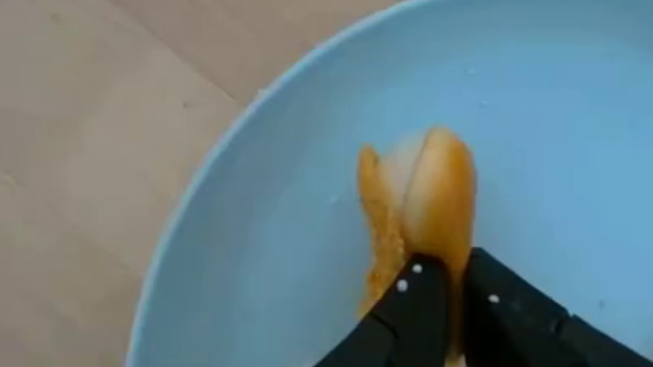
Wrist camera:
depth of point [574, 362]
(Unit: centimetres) around 5.7 cm
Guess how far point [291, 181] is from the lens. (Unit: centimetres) around 12.0 cm
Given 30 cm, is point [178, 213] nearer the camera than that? yes
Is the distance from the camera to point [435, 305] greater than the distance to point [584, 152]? no
